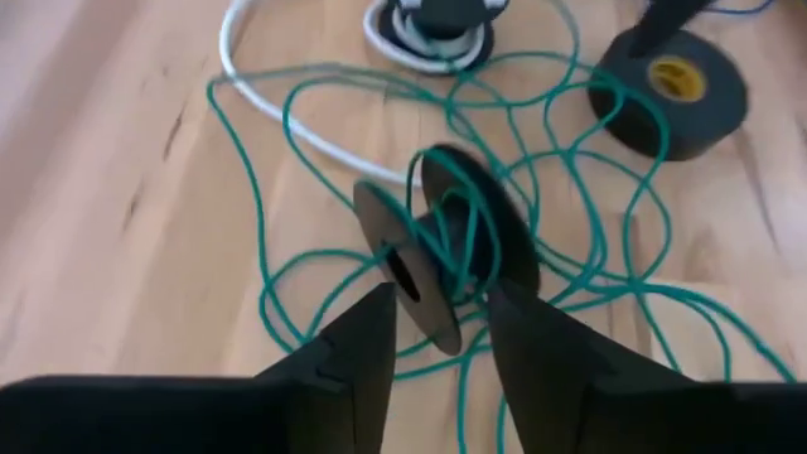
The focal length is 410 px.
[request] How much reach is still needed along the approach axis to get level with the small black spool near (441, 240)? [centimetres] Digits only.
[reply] 2.7
